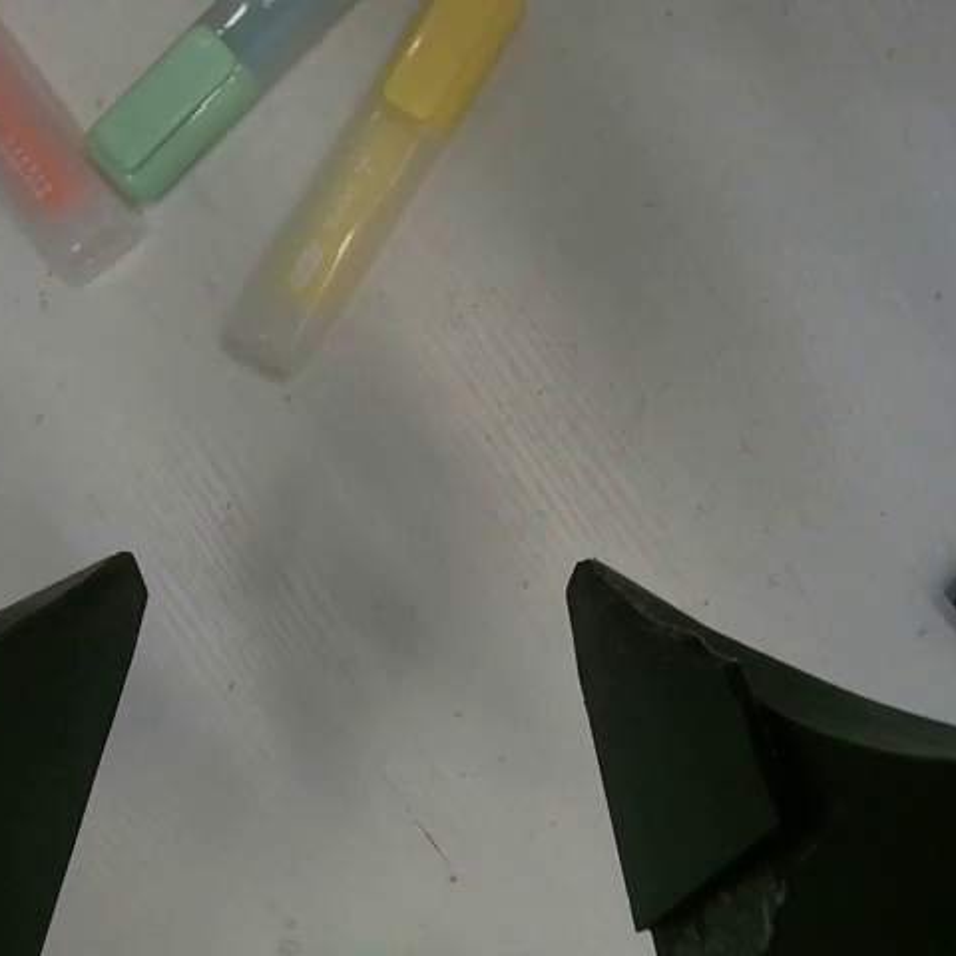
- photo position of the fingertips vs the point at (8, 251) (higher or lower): lower
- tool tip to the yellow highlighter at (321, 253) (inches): 4
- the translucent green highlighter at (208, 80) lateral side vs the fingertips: left
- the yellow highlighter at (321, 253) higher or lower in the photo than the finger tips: higher
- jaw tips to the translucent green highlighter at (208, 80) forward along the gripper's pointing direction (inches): 5
